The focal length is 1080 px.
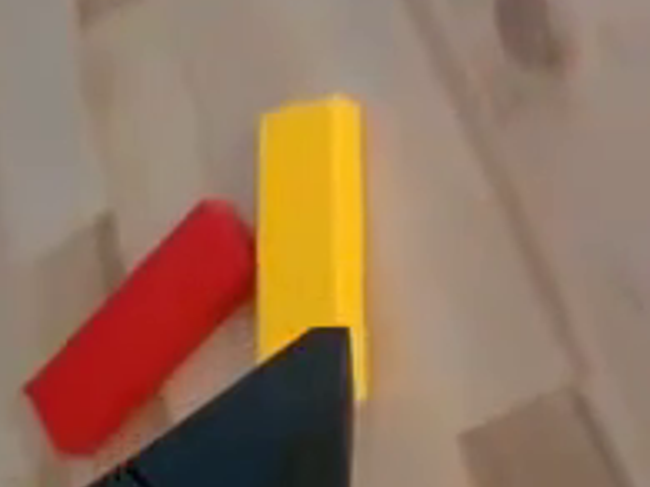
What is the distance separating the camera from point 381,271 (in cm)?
32.6

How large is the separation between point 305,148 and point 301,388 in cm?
24.3

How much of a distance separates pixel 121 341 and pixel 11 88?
125 millimetres

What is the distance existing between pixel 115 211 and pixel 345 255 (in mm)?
102

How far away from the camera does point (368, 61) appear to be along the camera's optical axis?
342mm

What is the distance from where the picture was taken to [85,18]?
410mm

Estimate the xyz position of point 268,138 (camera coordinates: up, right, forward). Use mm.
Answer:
(33, -16, 339)

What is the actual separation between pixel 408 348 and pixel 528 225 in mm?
50

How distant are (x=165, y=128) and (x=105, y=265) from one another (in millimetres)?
51

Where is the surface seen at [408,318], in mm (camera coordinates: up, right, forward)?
(-22, 25, 319)

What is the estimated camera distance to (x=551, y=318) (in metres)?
0.296

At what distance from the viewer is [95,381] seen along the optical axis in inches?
14.04

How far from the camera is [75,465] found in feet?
1.226

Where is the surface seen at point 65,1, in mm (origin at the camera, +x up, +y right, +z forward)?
(91, -96, 417)

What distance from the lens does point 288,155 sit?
333 millimetres

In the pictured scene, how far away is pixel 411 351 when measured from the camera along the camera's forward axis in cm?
31.7

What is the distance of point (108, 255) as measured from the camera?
38.3 cm
